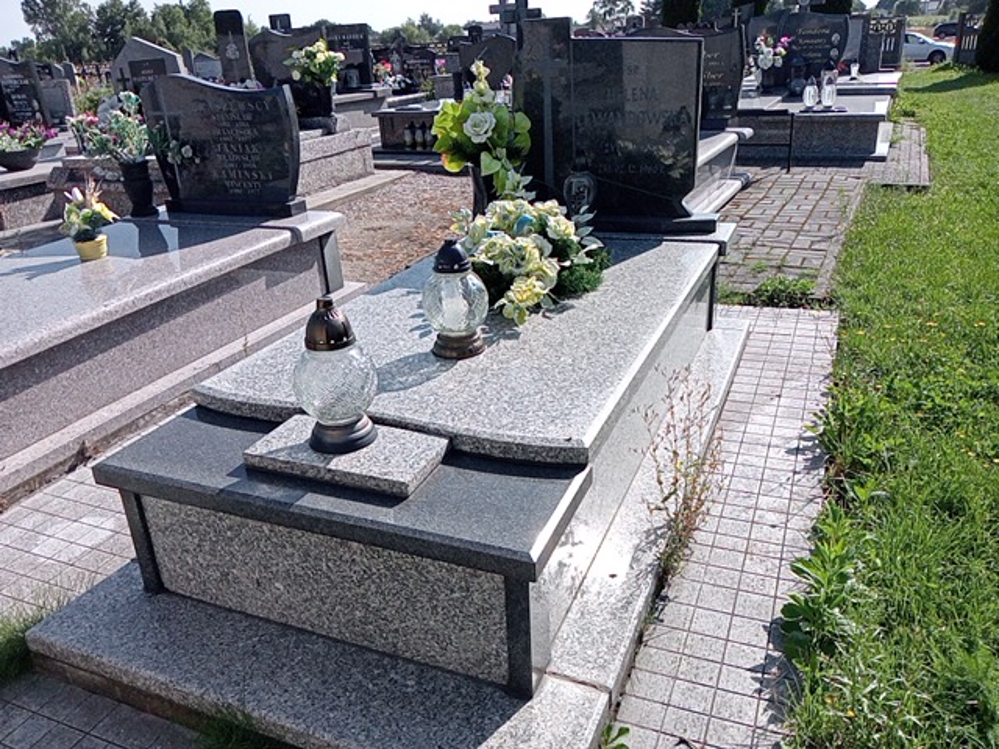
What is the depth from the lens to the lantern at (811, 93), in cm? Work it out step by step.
Opposite edges: (810, 77), (810, 109)
Actual span across the view: about 29.0 cm
Span in the image = 109 - 77 = 32 px
Focal length: about 810 px
Distance from the camera = focal length * actual span / span in the image = 810 * 29.0 / 32 = 734.1 cm
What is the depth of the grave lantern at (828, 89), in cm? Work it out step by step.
Opposite edges: (829, 70), (828, 108)
Actual span across the view: about 33.5 cm
Span in the image = sqrt((829 - 828)^2 + (108 - 70)^2) = 38 px
Distance from the camera = focal length * actual span / span in the image = 810 * 33.5 / 38 = 714.1 cm
